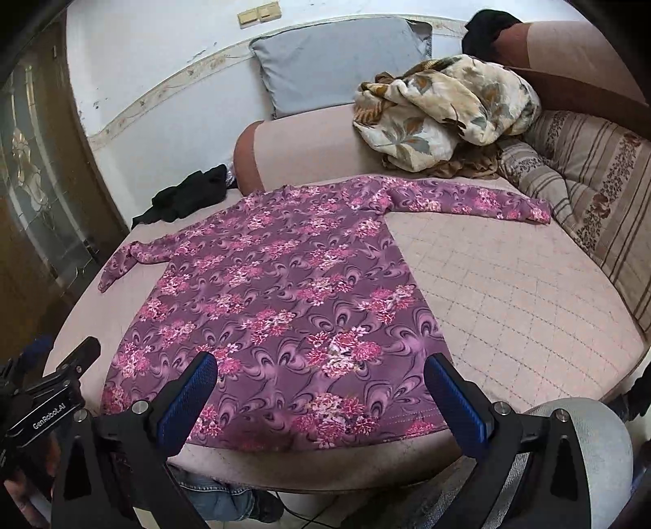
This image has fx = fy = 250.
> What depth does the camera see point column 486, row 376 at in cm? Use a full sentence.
Along the camera's viewing axis, point column 486, row 376 is 17.9cm out.
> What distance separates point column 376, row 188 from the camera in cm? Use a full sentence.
The camera sees point column 376, row 188 at a depth of 50.5cm.
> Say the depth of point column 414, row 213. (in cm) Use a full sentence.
The camera's distance to point column 414, row 213 comes out to 41.4cm.
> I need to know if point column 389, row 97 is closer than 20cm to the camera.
no
